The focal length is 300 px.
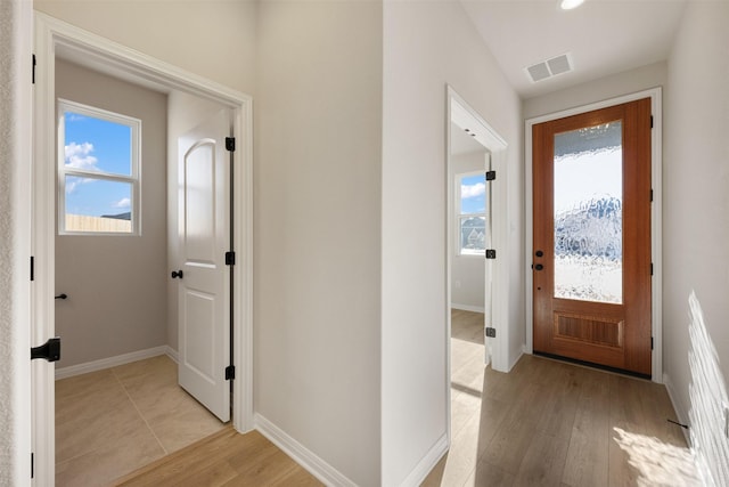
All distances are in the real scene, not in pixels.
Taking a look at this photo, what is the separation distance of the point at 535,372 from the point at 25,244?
338cm

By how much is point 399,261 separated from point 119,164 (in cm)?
329

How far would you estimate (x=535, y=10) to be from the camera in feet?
6.80

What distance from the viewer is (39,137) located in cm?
125

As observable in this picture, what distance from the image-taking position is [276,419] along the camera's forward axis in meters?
1.89

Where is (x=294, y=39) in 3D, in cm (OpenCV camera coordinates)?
(-40, -118, 176)

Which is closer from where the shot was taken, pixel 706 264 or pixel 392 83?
pixel 392 83

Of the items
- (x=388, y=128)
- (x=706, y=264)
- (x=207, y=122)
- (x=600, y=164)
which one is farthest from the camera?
(x=600, y=164)

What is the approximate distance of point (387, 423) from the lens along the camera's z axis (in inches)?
54.1

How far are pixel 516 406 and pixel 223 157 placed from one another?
108 inches

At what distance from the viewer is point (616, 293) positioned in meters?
2.80

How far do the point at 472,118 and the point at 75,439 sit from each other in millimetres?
3391

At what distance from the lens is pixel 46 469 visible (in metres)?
1.30

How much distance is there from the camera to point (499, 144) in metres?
2.75

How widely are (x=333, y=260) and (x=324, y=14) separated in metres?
1.28

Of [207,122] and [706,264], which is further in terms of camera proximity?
[207,122]

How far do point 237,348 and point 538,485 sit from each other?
1.86 metres

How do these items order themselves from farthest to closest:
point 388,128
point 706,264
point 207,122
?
1. point 207,122
2. point 706,264
3. point 388,128

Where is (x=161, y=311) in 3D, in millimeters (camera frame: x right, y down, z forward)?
(-2222, 747, 3330)

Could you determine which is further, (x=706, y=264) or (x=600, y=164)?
(x=600, y=164)

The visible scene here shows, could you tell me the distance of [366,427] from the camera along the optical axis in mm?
1403

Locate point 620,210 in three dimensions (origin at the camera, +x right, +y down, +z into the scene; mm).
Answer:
(2324, -300, 2770)

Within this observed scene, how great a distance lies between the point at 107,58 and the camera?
4.80 feet
